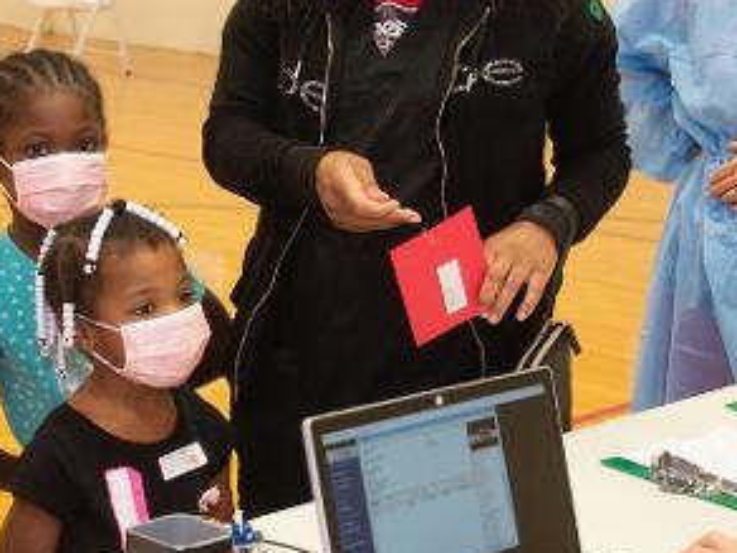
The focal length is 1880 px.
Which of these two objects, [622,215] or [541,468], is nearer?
[541,468]

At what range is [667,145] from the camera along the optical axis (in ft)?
11.4

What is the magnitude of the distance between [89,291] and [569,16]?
77 cm

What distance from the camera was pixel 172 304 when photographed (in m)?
2.58

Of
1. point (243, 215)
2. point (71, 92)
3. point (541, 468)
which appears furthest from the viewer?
point (243, 215)

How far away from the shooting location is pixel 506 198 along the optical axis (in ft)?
8.66

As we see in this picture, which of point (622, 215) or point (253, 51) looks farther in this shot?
point (622, 215)

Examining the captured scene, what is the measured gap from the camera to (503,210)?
2.64 meters

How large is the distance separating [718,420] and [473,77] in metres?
0.72

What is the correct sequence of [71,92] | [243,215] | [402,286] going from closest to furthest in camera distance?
[402,286] < [71,92] < [243,215]

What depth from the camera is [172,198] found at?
8096mm

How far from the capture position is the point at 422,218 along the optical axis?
8.49 ft

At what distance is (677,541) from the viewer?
7.72 ft

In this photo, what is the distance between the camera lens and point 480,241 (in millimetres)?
2546

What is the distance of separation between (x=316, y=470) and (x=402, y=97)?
88cm

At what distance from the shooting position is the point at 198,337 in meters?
2.55

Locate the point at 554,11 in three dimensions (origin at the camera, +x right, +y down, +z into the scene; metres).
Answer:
(0.26, -0.37, 2.62)

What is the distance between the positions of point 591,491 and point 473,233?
38 centimetres

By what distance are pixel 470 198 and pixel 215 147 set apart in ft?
1.20

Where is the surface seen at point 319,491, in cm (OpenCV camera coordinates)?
(-5, 20, 178)

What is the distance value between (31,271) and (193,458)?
1.56 ft

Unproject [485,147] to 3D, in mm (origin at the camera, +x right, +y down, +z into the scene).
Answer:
(161, -177, 2596)

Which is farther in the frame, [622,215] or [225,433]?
[622,215]
